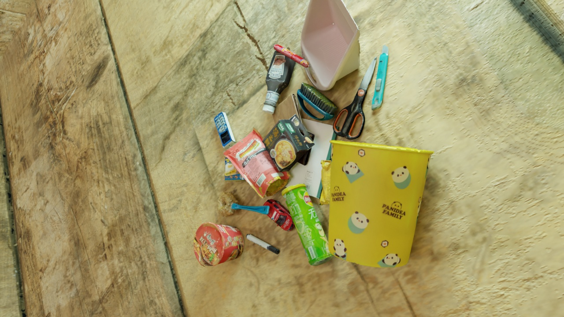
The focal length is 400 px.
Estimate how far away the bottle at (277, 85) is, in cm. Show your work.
Opposite edges: (285, 55), (267, 113)
Real size parallel to the image plane ~ 18.3 cm
Apparent size = sqrt((285 - 267)**2 + (113 - 55)**2) = 61 px
Distance from the camera = focal length * real size / apparent size = 400 * 18.3 / 61 = 120.0 cm
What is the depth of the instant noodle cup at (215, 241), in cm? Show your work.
Opposite edges: (193, 244), (244, 244)
Real size parallel to the image plane ~ 16.1 cm
Apparent size = 244 - 193 = 51 px
Distance from the camera = focal length * real size / apparent size = 400 * 16.1 / 51 = 126.3 cm
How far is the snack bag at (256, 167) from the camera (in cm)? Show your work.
Opposite edges: (238, 141), (277, 192)
Real size parallel to the image plane ~ 19.3 cm
Apparent size = sqrt((277 - 238)**2 + (192 - 141)**2) = 64 px
Distance from the camera = focal length * real size / apparent size = 400 * 19.3 / 64 = 120.6 cm
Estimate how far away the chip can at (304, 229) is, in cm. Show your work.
Opposite edges: (292, 185), (323, 263)
Real size parallel to the image plane ~ 22.7 cm
Apparent size = sqrt((323 - 292)**2 + (263 - 185)**2) = 84 px
Distance from the camera = focal length * real size / apparent size = 400 * 22.7 / 84 = 108.1 cm
